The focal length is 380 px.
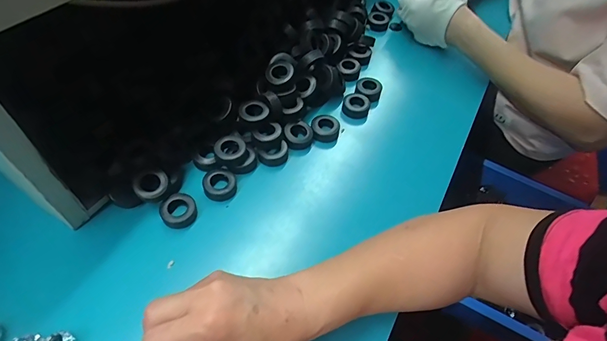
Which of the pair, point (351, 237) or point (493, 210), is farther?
point (351, 237)

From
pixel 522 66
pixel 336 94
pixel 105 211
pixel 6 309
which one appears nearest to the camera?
pixel 6 309

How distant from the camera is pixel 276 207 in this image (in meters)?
0.443

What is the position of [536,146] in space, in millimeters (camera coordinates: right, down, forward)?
(479, -50, 776)

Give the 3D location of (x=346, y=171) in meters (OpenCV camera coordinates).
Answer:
(0.056, 0.002, 0.493)

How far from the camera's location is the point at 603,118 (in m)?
0.516

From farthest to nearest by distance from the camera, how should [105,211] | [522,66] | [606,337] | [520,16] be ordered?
[520,16]
[522,66]
[105,211]
[606,337]

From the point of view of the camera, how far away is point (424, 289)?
1.055 feet

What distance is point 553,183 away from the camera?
3.197 feet

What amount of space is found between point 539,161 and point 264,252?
0.701 meters

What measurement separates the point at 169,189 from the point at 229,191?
0.067 meters

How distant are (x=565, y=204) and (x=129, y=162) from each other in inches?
31.53

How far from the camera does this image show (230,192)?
17.42 inches

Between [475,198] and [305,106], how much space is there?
1.561 ft

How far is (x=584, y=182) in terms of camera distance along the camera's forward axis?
0.974 metres

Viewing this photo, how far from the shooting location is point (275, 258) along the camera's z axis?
1.328ft

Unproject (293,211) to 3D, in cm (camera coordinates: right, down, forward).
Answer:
(-1.2, 4.8, 43.8)

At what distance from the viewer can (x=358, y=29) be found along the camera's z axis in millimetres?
652

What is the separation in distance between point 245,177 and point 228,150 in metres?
0.044

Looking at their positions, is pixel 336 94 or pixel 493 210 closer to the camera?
pixel 493 210

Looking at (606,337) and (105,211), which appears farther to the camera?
(105,211)

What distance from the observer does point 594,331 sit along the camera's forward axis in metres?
0.227

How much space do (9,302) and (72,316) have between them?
6.4 cm
